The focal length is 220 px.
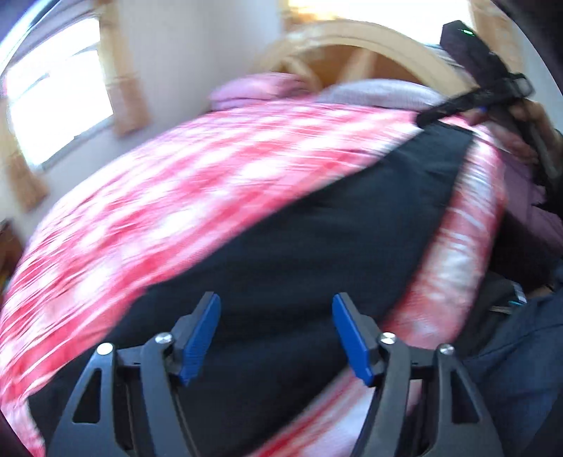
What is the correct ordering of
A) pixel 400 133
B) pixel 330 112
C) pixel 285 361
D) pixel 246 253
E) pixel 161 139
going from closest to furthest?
pixel 285 361, pixel 246 253, pixel 400 133, pixel 330 112, pixel 161 139

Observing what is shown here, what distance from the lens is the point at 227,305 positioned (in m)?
0.17

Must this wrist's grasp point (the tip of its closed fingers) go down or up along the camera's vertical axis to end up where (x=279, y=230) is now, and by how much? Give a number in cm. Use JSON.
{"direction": "up", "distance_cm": 4.4}

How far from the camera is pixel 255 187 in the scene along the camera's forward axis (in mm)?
320

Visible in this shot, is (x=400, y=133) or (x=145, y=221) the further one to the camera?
(x=400, y=133)

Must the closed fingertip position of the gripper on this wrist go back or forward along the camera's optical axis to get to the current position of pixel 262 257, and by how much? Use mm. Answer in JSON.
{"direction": "forward", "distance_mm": 66}

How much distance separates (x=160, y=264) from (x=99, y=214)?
0.37 m

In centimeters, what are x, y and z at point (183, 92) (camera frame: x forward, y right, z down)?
(169.2, -94.8, -152.2)

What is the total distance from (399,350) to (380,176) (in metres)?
0.26

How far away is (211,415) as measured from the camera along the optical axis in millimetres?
107

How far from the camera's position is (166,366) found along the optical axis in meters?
0.06

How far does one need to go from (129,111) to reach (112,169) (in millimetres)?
1138

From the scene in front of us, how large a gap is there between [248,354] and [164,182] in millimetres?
433

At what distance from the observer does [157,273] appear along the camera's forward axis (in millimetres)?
222

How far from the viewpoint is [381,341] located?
0.227ft

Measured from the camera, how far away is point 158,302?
0.17 m

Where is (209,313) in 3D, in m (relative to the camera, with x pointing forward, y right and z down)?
(0.097, -0.032, 0.036)

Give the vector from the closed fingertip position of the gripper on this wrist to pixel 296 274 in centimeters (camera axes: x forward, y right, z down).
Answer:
(5.2, 1.9, -0.6)

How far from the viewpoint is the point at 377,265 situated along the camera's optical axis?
0.575ft

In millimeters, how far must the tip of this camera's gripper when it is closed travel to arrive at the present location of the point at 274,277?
52

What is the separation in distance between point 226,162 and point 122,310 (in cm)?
34.8

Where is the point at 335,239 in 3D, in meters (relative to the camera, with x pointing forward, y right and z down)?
(0.203, 0.059, -0.001)

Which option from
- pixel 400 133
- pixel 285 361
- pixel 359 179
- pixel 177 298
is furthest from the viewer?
pixel 400 133

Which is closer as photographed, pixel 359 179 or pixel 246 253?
pixel 246 253

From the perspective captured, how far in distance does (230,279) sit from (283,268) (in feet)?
0.15

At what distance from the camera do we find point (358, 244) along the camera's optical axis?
0.635ft

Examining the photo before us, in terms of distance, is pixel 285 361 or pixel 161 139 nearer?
pixel 285 361
